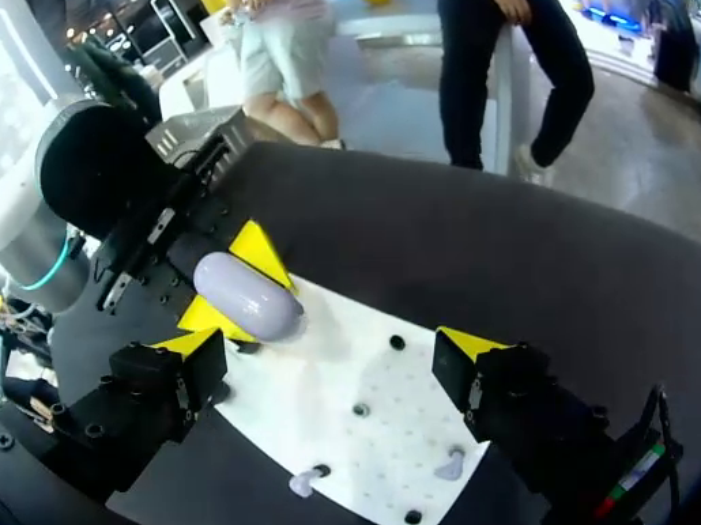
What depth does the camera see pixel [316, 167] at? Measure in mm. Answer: 365
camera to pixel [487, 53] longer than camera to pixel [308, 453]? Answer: Yes.
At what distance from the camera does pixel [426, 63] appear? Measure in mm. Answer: 1758
